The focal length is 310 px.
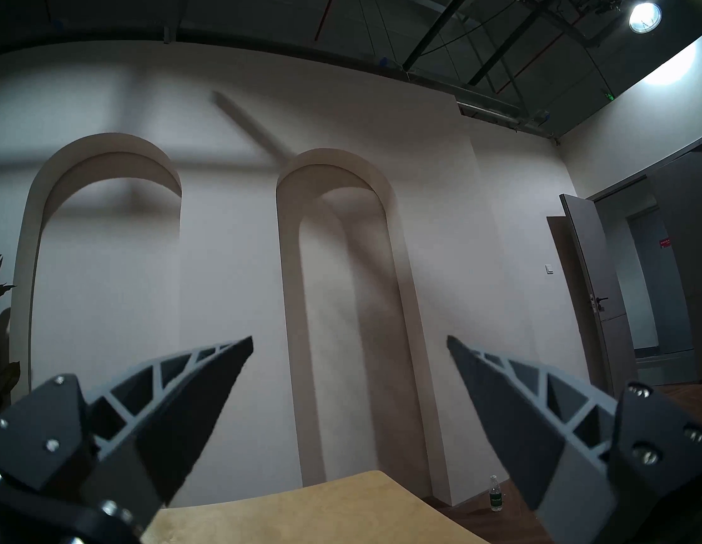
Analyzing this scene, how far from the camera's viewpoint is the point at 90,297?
1.372 metres

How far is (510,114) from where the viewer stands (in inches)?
126.55

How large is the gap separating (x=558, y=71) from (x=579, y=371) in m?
4.477

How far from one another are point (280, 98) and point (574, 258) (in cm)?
316.8

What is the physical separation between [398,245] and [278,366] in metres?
1.070

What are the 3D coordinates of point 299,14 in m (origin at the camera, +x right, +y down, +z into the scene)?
(-0.630, -3.139, 3.276)

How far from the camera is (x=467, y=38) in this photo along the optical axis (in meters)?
3.698

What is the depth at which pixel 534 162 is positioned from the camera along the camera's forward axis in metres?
3.207

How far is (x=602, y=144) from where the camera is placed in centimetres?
296.8

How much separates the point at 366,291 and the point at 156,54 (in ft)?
6.727

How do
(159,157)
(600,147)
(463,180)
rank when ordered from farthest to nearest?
(600,147)
(463,180)
(159,157)

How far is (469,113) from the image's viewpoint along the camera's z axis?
3.005m

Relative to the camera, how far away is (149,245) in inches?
60.89

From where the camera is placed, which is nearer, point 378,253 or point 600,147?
point 378,253

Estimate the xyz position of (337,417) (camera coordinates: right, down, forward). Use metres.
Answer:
(-0.076, 0.807, 1.674)

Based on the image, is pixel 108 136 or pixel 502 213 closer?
pixel 108 136

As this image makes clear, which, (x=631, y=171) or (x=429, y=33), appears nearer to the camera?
(x=429, y=33)

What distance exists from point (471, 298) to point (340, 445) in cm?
121.5

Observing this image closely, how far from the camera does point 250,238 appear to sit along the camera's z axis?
157.2 cm

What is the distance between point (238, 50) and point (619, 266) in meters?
5.891

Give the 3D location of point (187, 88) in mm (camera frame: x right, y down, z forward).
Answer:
(-993, -1104, 1663)

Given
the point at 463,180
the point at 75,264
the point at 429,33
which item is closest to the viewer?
the point at 75,264

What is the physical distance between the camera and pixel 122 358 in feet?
4.481
